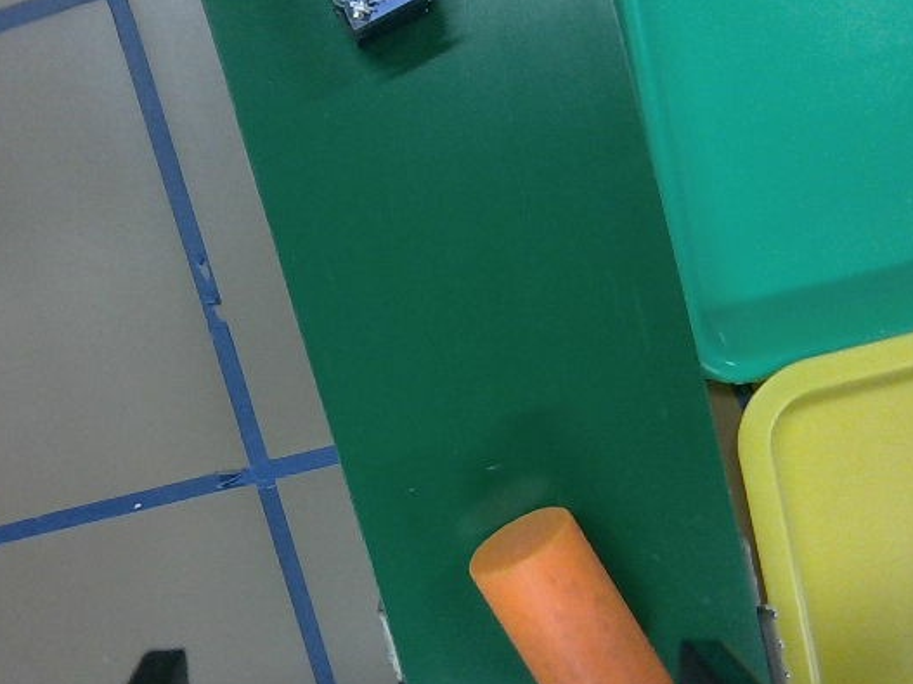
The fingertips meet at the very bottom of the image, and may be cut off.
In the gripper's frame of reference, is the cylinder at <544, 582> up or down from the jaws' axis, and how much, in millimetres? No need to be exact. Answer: 31 millimetres down.
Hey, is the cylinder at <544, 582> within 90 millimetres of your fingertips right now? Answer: No.
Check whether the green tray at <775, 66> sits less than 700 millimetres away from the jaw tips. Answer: Yes.
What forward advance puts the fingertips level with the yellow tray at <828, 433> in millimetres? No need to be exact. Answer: 226 millimetres.
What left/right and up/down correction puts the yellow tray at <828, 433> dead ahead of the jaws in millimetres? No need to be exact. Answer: 209 millimetres right and 9 millimetres up.
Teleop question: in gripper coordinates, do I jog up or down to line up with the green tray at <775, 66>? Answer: Up.
